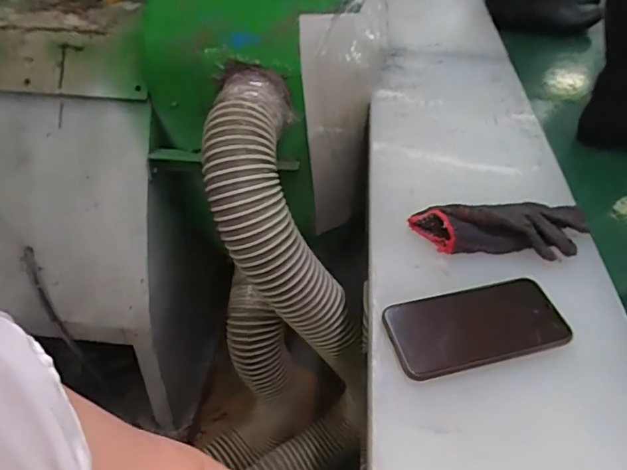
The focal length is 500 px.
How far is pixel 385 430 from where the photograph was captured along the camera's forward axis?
38.6 cm

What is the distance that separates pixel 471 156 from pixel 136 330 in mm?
695

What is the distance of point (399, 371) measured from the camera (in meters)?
0.42

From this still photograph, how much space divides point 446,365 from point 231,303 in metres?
0.62

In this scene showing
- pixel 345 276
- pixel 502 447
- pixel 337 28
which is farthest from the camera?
pixel 345 276

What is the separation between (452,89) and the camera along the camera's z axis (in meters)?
0.80

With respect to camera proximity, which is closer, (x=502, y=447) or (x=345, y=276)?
(x=502, y=447)

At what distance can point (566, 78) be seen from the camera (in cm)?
98.8

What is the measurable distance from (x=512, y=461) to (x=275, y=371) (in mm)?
694

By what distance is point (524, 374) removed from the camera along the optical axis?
1.389 ft

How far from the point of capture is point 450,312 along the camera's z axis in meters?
0.46

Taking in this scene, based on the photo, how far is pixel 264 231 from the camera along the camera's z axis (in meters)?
0.70

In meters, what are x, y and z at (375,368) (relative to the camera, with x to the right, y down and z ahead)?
(0.052, 0.112, 0.422)

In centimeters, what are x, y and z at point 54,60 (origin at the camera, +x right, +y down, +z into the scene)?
(-50.1, -33.8, 96.5)

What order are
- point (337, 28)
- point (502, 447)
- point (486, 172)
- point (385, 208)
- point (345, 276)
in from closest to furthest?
point (502, 447) → point (385, 208) → point (486, 172) → point (337, 28) → point (345, 276)

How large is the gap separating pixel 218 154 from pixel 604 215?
0.52m

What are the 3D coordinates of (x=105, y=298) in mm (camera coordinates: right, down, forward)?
(-391, 119, 942)

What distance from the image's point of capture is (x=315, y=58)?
744mm

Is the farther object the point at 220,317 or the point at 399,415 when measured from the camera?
the point at 220,317

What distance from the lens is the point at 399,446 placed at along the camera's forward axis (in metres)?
0.38

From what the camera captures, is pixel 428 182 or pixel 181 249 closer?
pixel 428 182

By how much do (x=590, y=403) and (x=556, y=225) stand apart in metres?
0.21

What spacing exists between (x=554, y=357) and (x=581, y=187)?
347mm
